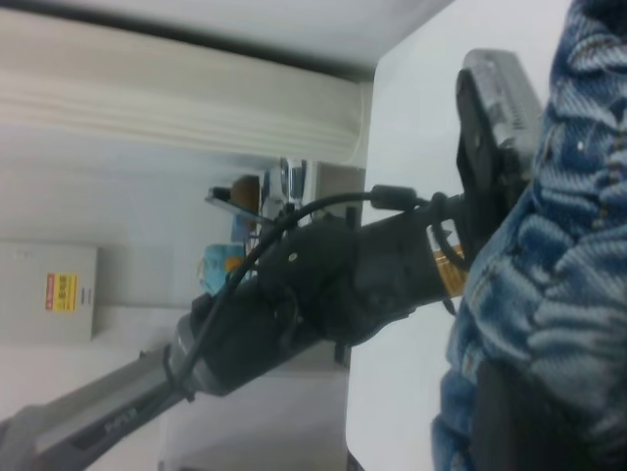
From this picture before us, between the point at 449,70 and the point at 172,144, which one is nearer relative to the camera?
the point at 449,70

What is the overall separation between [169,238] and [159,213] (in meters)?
0.129

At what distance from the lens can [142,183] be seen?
271.1 cm

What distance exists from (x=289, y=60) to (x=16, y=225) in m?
2.026

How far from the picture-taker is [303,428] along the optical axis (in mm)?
2948

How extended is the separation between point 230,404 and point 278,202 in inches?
48.45

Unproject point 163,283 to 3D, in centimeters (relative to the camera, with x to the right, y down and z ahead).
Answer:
(-68.5, 19.5, 281.9)

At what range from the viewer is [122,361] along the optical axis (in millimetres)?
2841

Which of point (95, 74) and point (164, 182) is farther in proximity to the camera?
point (164, 182)

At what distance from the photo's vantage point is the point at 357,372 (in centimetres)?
87.4

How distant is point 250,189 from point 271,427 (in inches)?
47.03

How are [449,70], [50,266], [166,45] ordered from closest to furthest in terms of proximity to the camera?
[449,70] → [166,45] → [50,266]

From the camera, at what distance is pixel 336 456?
3.022 metres

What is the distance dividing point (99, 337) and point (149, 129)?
2.116 metres

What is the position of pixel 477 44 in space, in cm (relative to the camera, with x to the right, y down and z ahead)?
(16.9, -19.7, 59.9)

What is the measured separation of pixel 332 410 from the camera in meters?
2.962

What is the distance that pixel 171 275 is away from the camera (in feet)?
9.257

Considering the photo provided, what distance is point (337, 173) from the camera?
1775mm

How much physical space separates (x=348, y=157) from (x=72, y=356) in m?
2.180

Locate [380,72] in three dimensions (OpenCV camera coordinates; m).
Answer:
(0.105, -0.247, 0.869)

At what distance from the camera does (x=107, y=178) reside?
105.27 inches

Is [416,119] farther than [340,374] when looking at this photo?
No

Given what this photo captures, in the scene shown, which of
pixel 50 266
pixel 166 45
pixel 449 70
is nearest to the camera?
pixel 449 70
